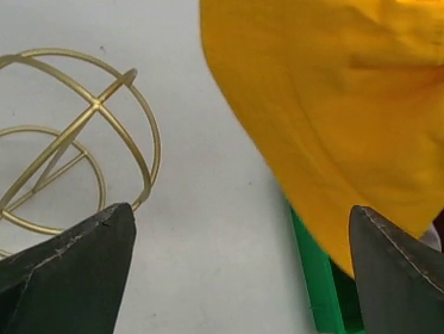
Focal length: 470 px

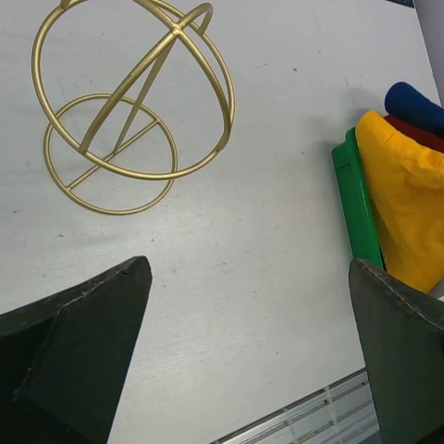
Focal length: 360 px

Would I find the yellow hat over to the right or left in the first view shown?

Right

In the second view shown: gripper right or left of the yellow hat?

Left

